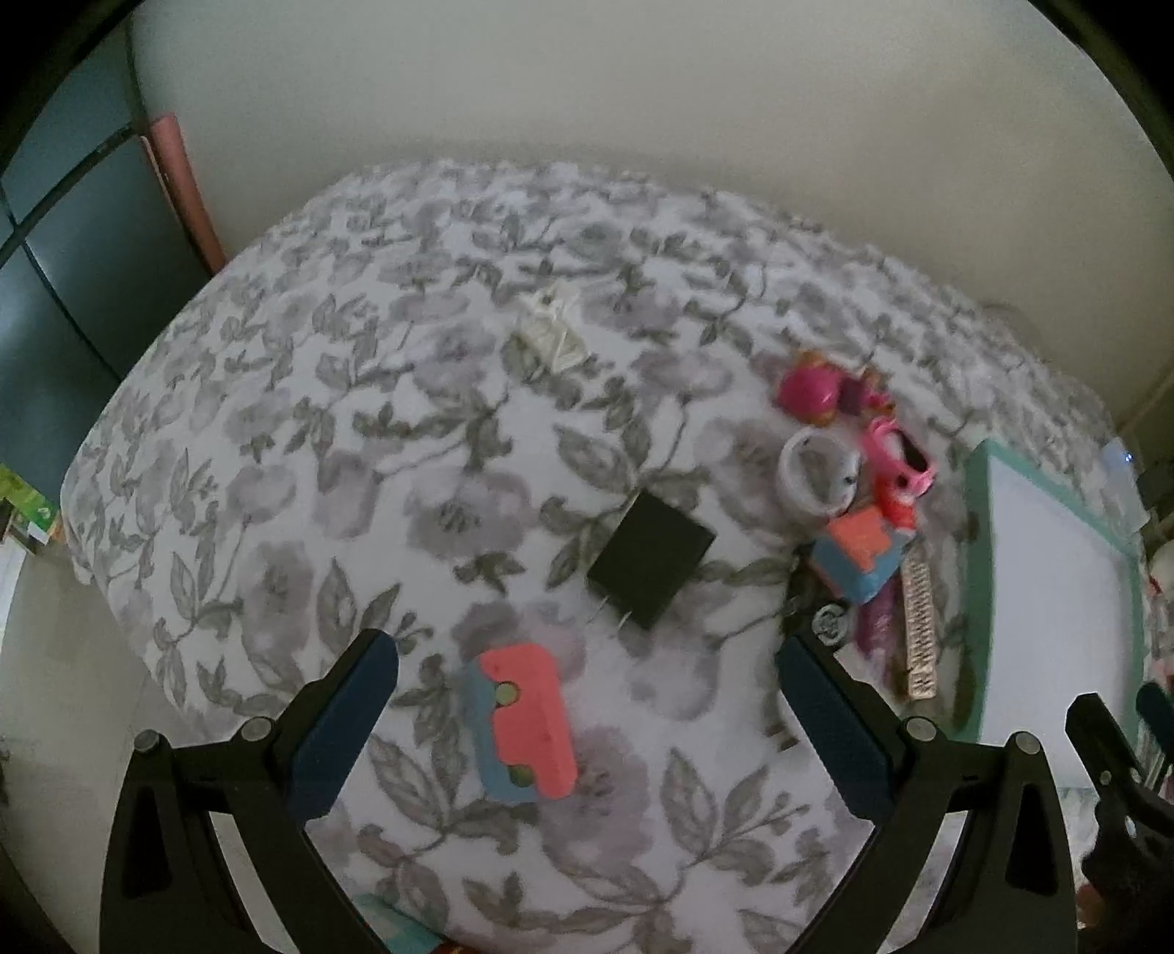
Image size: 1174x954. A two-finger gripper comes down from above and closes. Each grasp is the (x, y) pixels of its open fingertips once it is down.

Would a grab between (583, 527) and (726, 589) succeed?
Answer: Yes

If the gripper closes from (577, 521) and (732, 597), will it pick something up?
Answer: Yes

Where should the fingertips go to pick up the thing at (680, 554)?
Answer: [[594, 532], [699, 602]]

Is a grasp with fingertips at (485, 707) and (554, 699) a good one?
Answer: No

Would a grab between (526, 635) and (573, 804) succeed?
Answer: Yes

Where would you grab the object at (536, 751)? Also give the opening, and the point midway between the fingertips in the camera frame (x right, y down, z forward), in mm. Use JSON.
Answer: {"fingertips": [[453, 733], [590, 713]], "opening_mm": 65, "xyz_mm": [-30, 101, 188]}

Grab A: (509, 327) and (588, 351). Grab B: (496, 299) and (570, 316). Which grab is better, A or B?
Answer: A

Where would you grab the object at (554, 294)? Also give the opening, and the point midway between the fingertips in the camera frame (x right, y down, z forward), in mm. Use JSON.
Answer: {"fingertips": [[512, 337], [594, 329]], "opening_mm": 56, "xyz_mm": [-21, -115, 288]}

